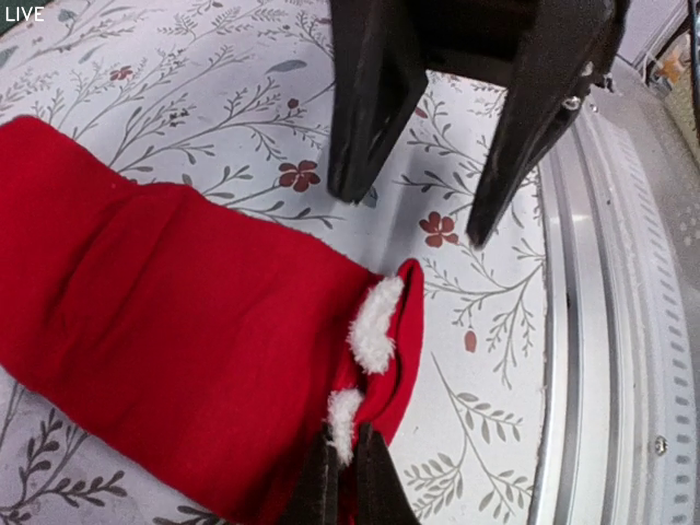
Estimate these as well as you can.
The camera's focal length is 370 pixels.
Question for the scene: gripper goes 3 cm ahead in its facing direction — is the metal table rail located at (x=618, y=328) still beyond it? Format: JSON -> {"value": true}
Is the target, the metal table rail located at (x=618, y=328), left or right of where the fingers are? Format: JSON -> {"value": "right"}
